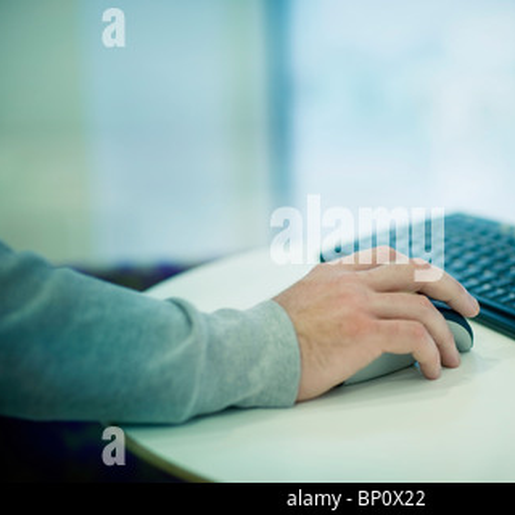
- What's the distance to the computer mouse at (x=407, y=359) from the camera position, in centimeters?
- 80.5 cm.
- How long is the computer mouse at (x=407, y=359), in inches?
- Maybe 4.1 in.
